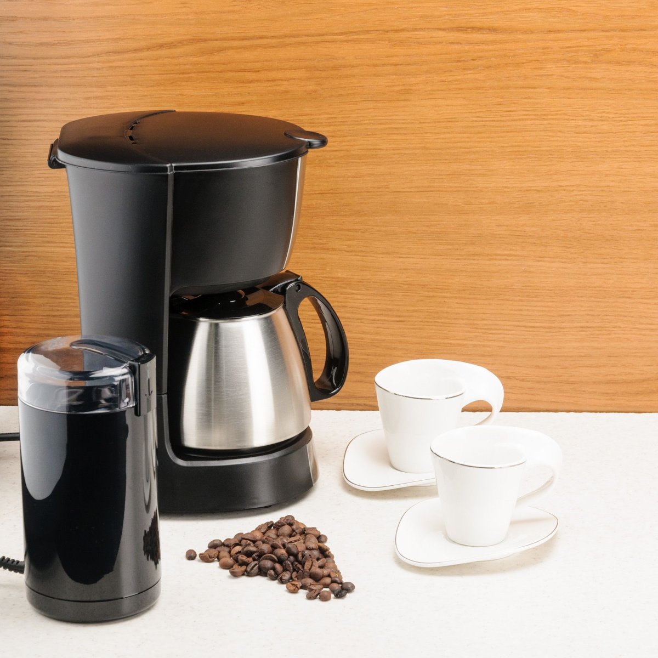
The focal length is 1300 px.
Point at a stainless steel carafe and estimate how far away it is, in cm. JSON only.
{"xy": [249, 365], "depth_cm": 96.9}
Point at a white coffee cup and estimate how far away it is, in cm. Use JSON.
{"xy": [487, 477], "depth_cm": 89.5}
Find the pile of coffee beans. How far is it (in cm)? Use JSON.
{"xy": [281, 558], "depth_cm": 90.8}
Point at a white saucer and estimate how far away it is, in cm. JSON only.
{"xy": [445, 552], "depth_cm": 91.4}
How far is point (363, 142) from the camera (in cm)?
114.2
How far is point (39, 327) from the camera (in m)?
1.204
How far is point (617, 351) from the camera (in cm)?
118.9
